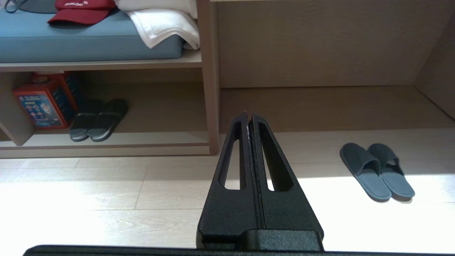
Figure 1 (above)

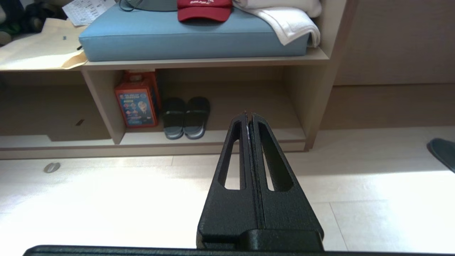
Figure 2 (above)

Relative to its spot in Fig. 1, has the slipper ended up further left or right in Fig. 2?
left
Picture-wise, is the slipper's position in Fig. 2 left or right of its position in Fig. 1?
left
